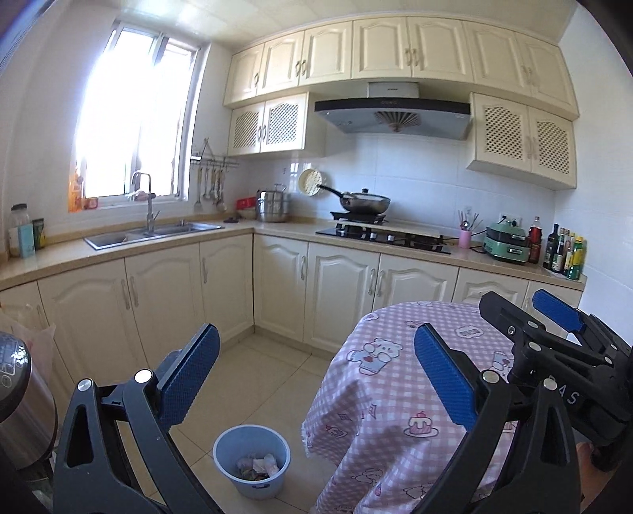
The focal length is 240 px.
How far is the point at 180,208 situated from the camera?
1.569 m

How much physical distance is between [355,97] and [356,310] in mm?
1413

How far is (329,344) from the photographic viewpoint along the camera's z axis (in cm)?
142.9

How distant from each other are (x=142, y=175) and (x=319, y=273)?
1.358 metres

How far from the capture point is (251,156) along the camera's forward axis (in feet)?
6.060

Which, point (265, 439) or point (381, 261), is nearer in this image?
point (265, 439)

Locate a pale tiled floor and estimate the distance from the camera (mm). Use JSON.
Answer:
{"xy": [273, 380], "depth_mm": 1244}

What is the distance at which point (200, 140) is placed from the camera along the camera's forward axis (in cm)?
158.7

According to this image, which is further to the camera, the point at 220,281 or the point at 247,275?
the point at 247,275

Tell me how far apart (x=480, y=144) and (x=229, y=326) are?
1873mm

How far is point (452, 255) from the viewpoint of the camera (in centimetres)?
108.8

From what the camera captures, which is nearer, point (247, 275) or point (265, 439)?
point (265, 439)

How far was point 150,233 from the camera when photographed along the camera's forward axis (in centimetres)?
116.1

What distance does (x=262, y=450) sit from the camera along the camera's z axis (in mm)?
672

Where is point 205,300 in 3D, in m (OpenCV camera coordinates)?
(-0.616, 0.238, 1.239)

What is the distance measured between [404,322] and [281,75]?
1.730 meters

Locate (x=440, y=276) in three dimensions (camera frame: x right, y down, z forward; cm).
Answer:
(59.3, 9.3, 106.8)

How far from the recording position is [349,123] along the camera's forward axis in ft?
4.879

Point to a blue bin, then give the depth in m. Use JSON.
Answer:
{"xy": [251, 459], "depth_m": 0.652}

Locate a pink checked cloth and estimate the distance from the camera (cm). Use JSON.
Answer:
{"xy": [380, 399], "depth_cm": 33.0}
